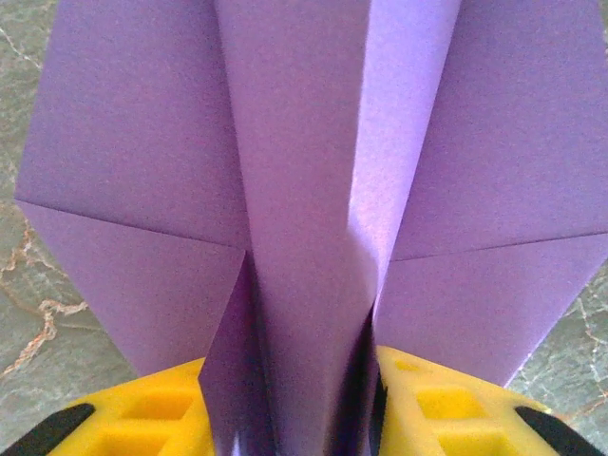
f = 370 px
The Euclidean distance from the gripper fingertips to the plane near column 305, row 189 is five centimetres.
